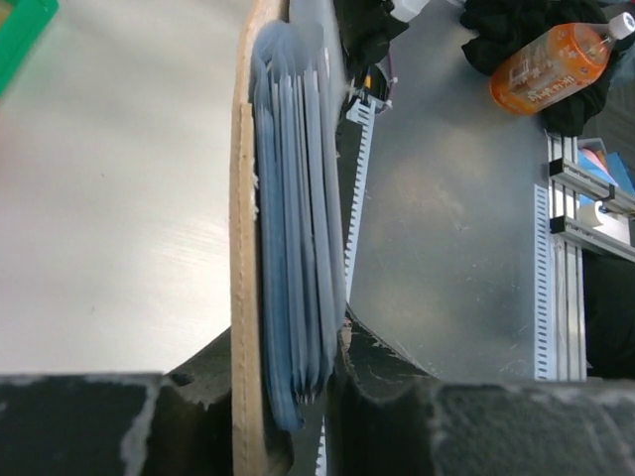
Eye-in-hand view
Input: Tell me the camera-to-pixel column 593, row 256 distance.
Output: 77.9 cm
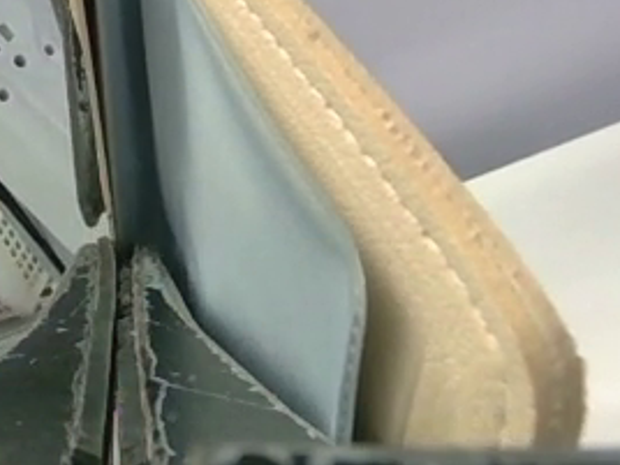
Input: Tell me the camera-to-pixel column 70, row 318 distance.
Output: 10.9 cm
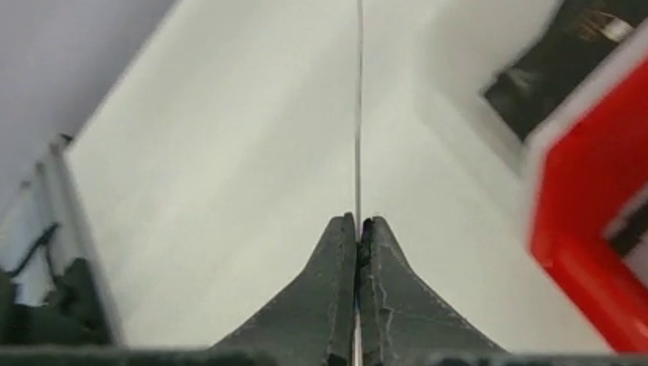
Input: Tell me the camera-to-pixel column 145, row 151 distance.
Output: 66.1 cm
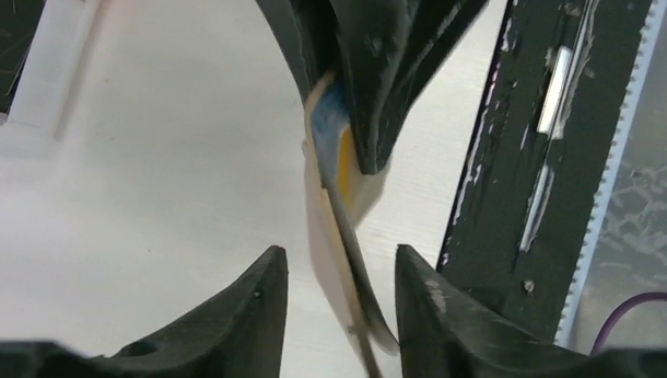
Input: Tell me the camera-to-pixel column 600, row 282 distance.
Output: 39.6 cm
